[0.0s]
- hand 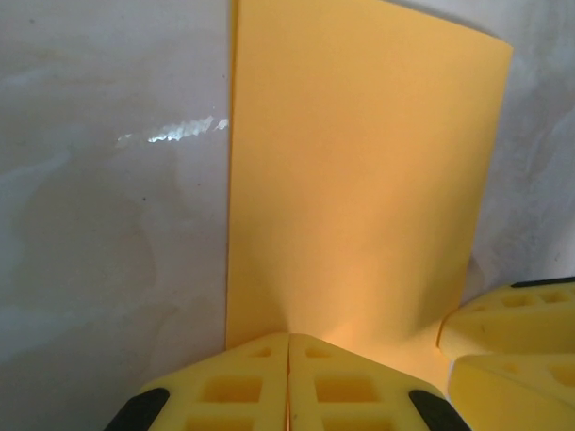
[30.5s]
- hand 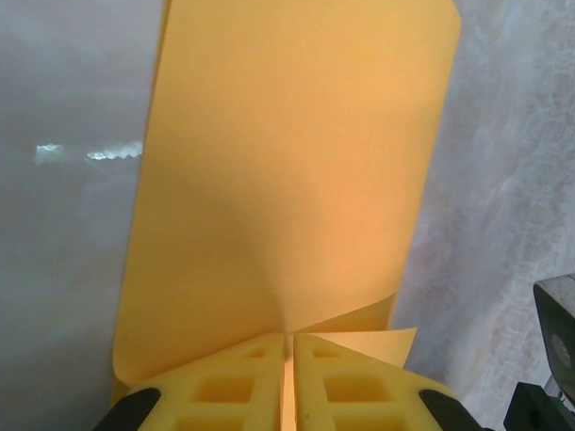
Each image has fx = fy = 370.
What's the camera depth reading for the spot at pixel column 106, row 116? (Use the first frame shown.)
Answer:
The spot at pixel column 106, row 116 appears at a camera distance of 6.1 cm.
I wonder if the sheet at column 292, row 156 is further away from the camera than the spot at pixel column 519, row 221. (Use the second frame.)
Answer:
No.
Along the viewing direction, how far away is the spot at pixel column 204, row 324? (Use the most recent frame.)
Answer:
Looking through the camera, the spot at pixel column 204, row 324 is about 7.5 cm away.
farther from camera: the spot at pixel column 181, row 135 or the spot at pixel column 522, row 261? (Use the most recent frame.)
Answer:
Between the spot at pixel column 181, row 135 and the spot at pixel column 522, row 261, the more distant from the lens is the spot at pixel column 522, row 261.
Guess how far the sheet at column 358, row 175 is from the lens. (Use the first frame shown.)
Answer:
The sheet at column 358, row 175 sits 9.6 cm from the camera.
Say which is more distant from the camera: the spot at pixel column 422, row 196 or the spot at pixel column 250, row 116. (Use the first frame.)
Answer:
Depth comparison of the spot at pixel column 422, row 196 and the spot at pixel column 250, row 116: the farther is the spot at pixel column 422, row 196.
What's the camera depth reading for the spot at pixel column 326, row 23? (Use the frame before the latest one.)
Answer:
As far as I can tell, the spot at pixel column 326, row 23 is 8.2 cm from the camera.
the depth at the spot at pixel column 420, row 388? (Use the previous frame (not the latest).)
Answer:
The distance between the lens and the spot at pixel column 420, row 388 is 6.4 cm.
